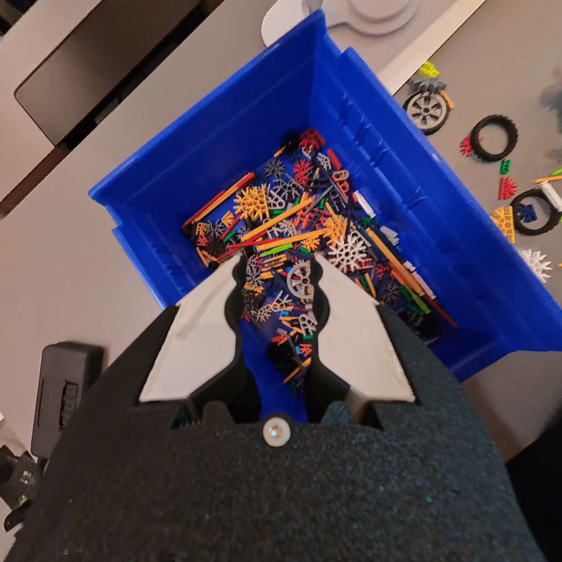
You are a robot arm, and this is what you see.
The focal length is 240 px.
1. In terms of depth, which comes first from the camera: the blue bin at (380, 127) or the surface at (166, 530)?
The surface at (166, 530).
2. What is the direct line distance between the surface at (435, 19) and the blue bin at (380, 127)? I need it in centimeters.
19.8 centimeters.
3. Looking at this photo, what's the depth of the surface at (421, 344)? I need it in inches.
3.0 inches.
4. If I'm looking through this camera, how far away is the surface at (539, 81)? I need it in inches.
9.5 inches.
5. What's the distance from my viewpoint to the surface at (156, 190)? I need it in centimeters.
20.8 centimeters.
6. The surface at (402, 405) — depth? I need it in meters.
0.060 meters.
